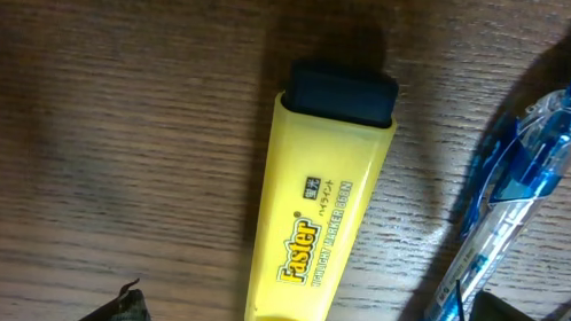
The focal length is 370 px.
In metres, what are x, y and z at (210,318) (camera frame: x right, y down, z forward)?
(-0.026, 0.056, 0.131)

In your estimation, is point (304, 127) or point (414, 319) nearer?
point (304, 127)

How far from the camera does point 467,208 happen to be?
0.100m

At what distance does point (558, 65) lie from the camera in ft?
0.258

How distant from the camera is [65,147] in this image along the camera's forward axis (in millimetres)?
99

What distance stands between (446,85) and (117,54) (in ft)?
0.242

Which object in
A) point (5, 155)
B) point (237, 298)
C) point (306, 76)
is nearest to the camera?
point (306, 76)

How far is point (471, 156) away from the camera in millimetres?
92

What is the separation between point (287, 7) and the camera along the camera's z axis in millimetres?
77

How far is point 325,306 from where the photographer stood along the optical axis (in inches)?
4.11

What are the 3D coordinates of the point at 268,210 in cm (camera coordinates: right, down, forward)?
(-0.4, 1.2, 8.9)

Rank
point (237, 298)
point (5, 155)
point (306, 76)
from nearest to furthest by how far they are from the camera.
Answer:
point (306, 76) < point (5, 155) < point (237, 298)

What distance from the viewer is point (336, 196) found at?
84mm

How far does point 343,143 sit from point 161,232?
0.213 feet

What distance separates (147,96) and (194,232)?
0.042 m

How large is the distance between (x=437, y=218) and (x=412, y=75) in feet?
0.142

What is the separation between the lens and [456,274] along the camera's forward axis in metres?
0.104

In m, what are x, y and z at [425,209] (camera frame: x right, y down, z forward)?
(0.039, 0.014, 0.101)

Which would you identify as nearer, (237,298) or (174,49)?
(174,49)

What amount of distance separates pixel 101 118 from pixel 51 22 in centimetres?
2.3

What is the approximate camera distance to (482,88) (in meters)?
0.083

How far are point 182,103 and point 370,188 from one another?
0.158ft

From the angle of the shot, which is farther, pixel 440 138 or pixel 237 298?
pixel 237 298
